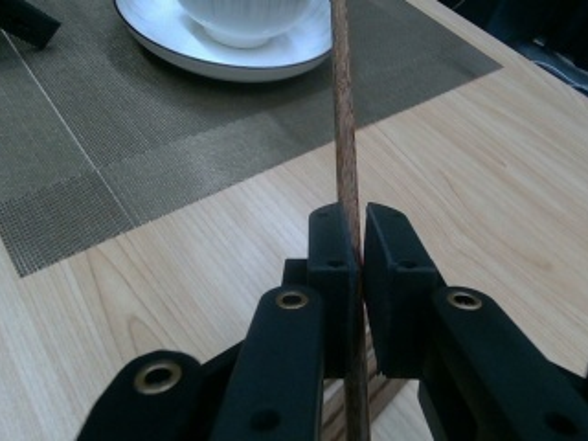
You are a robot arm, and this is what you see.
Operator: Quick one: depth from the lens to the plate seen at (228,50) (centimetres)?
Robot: 32.6
